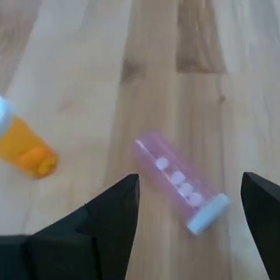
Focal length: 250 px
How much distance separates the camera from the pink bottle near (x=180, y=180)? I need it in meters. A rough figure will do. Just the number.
0.16
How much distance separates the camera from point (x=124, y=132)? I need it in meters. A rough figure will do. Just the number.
0.18
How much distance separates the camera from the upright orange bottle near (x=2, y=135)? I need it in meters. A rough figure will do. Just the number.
0.13
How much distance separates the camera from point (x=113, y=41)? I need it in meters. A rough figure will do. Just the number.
0.22
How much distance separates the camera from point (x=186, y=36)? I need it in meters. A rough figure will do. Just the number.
0.21
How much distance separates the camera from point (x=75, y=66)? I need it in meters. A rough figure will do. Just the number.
0.21
